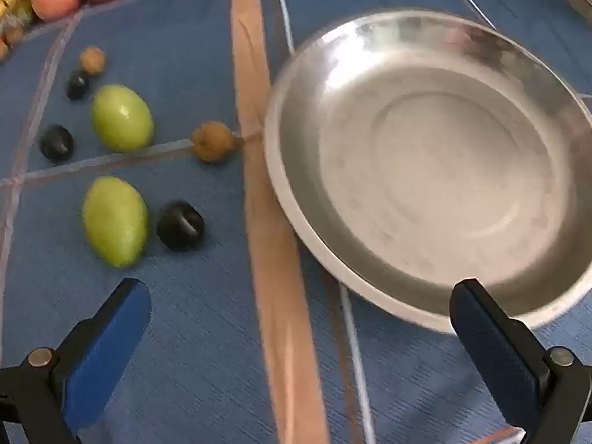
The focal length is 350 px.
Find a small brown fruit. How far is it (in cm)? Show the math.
Position in the image: (212, 142)
Opposite edges: (198, 126), (226, 159)
Size in the image = √((226 - 198)² + (159 - 126)²) = 43 px
True size ≈ 2.7 cm
Distance = focal length × true size / size in the image = 350 × 2.7 / 43 = 22.0 cm
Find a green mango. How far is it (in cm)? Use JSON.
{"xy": [114, 219], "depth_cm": 17.2}
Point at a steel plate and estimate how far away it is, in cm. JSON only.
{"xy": [581, 142], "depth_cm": 19.3}
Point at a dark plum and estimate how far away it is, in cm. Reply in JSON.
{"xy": [180, 225], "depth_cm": 18.3}
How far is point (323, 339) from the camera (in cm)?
16.6
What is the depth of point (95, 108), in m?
0.19
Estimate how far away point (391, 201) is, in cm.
20.4
